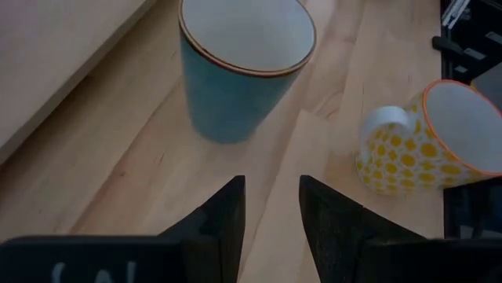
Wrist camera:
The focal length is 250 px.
### Quick one: lateral offset from the jaws to the yellow-patterned mug located at 408,149? A rough figure will do.
12 cm to the right

### Please estimate how far the yellow-patterned mug located at 408,149 lies ahead of the gripper tips along its pointing axis. A rough figure will do.
10 cm

